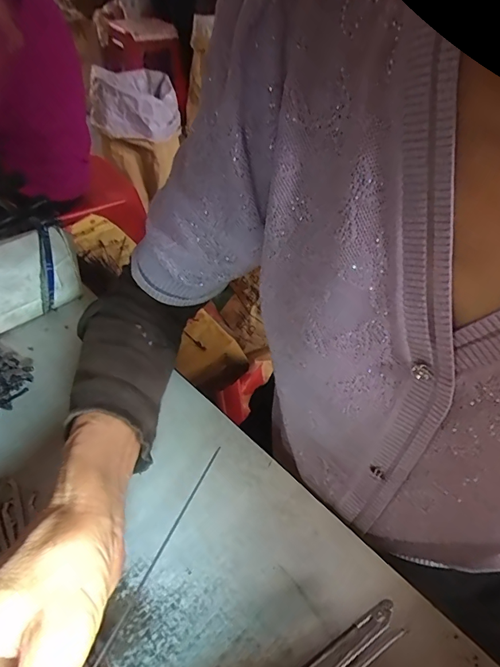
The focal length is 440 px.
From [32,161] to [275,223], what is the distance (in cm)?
81.9

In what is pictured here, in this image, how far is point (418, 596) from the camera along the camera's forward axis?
263 millimetres

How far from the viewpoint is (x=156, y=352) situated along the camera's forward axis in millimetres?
322

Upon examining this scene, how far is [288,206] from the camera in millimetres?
231

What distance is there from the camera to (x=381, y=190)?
0.197 metres

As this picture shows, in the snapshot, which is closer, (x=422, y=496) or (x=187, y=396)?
(x=422, y=496)

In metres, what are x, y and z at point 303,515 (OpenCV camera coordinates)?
(0.036, 0.124, 0.299)

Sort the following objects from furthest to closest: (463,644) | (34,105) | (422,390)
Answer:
(34,105), (463,644), (422,390)

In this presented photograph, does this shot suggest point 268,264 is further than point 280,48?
Yes

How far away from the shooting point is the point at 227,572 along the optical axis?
27.2 centimetres

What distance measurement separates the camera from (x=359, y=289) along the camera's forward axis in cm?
21.9

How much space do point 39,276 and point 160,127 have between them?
125.1 cm

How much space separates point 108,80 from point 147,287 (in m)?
1.419

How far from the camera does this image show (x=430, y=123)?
0.572 ft

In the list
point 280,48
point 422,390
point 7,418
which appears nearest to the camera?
point 280,48

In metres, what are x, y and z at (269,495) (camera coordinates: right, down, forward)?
(0.013, 0.114, 0.307)

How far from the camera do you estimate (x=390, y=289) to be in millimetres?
213

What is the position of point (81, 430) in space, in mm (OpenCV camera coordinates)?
(-95, 54, 247)

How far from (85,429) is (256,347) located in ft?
2.256

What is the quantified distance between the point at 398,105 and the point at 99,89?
1472 millimetres

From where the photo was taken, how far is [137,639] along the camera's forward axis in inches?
9.58

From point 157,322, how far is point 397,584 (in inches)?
9.30

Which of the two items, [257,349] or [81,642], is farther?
[257,349]
